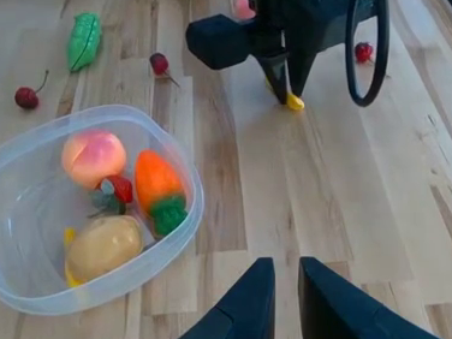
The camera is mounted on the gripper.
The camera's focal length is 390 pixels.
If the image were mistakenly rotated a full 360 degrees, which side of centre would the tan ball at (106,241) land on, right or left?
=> left
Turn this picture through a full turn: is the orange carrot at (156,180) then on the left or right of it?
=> left
